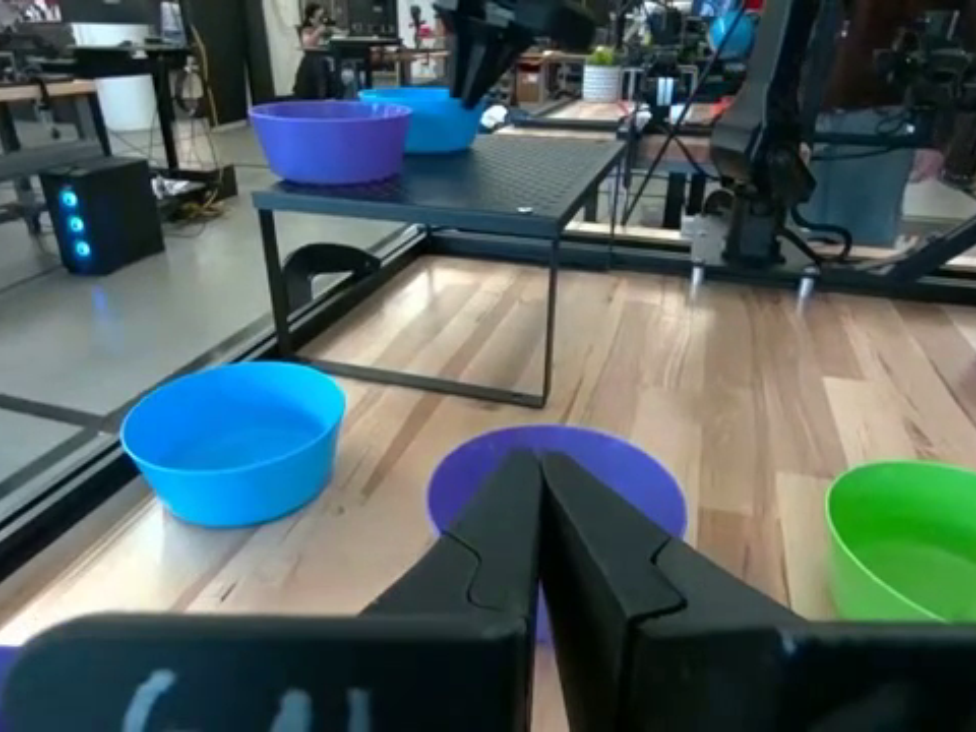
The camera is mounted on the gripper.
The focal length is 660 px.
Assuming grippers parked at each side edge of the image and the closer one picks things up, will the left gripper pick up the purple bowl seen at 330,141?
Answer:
Yes
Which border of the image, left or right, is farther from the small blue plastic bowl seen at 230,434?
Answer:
Right
